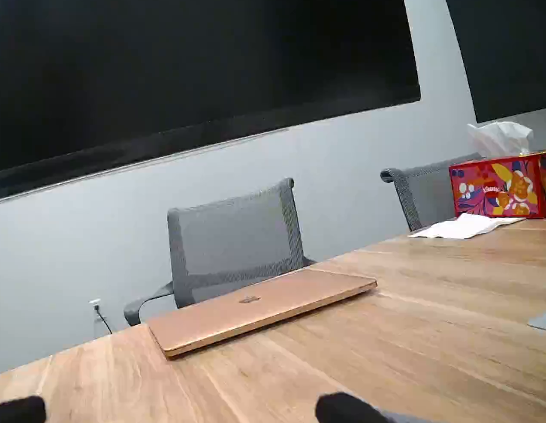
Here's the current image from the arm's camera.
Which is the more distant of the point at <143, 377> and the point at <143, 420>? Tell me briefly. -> The point at <143, 377> is farther.
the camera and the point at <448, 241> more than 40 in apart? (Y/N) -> N
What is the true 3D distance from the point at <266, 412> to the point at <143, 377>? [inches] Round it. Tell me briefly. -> Approximately 7 in.
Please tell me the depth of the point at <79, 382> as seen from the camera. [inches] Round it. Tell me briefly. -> I'd say 18 in.
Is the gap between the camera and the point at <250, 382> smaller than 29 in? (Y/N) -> Y
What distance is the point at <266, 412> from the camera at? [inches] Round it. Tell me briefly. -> The camera is 13 in from the point at <266, 412>.
